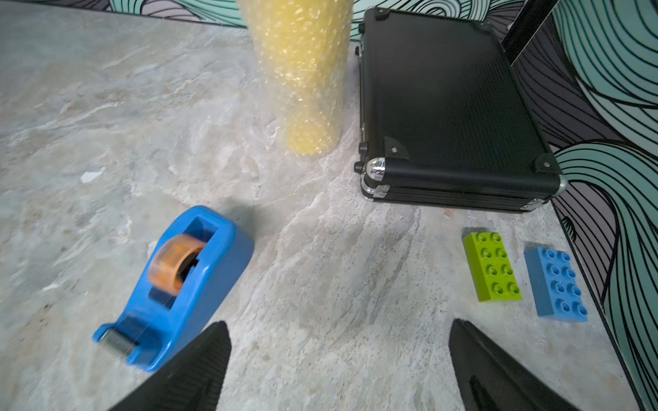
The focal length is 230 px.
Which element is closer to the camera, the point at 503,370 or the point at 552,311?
the point at 503,370

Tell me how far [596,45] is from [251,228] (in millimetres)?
492

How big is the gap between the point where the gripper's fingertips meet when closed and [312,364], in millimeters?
133

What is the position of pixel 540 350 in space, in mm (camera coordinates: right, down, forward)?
(199, 134, 224)

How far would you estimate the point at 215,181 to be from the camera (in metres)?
0.266

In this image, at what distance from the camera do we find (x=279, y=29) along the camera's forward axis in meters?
0.172

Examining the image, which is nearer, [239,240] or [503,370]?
[503,370]

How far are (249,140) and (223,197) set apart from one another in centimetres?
8.2

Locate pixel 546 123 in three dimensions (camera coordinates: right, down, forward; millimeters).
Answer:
(340, -120, 372)

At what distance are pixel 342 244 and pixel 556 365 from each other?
23.0 centimetres

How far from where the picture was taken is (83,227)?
0.228m

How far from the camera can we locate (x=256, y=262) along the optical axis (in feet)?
0.757

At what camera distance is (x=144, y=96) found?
1.029 ft

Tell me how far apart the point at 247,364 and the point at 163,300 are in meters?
0.083

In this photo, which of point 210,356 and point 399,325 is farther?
point 399,325

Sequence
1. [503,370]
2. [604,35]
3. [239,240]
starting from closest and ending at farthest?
[503,370] → [239,240] → [604,35]

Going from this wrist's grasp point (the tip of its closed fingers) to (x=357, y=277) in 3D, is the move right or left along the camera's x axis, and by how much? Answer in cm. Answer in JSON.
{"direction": "right", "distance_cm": 2.3}

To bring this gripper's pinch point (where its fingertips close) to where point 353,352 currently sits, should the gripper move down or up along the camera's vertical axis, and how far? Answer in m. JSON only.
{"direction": "down", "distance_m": 0.074}

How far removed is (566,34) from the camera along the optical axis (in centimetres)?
34.7

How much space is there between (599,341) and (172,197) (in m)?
0.468

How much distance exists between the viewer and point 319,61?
0.640ft

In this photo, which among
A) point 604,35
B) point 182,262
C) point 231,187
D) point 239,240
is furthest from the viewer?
point 604,35

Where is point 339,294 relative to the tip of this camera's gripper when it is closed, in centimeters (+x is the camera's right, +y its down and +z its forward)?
(0.4, 3.3, 13.2)

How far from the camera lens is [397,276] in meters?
0.241

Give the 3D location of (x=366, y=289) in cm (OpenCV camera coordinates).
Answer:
(3.1, 8.1, 23.2)

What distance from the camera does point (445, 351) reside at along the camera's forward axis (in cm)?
21.6

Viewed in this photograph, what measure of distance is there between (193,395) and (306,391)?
143 mm
